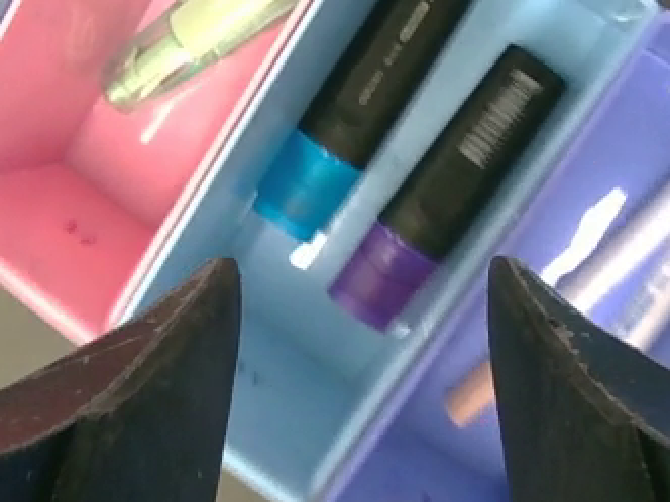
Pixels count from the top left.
> quick check: the spot at pixel (650,472) or the spot at pixel (372,91) closer to cam? Reply in plain English.
The spot at pixel (650,472) is nearer the lens.
> distance from camera to the spot at pixel (31,77)? Use millimetres. Reply in plain English.
Roughly 250 millimeters from the viewpoint.
> Out of the spot at pixel (606,81) and the spot at pixel (342,448), which is closer in? Reply in plain English.
The closer one is the spot at pixel (606,81).
> From this vantage point, how far off is the spot at pixel (3,67)? Use millimetres. Reply in plain English.
Estimated at 235 millimeters.
